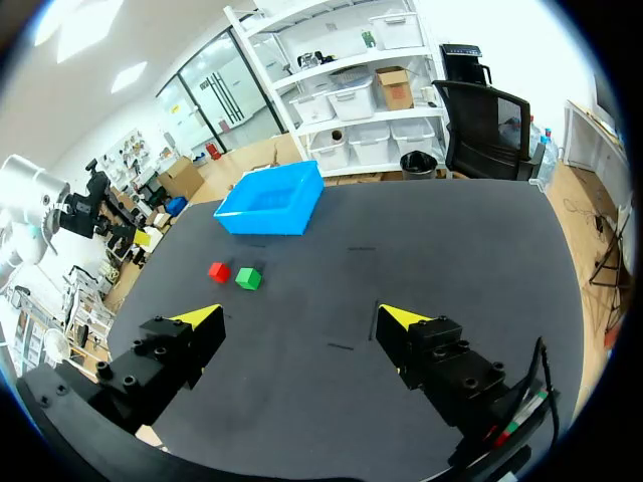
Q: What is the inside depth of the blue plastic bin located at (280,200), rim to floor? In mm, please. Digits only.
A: 70
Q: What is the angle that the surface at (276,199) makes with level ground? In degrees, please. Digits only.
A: 4
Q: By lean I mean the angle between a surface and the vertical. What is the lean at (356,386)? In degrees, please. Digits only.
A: 90
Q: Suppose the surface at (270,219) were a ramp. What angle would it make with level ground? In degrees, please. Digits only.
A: 88
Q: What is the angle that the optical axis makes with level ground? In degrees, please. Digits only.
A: 45
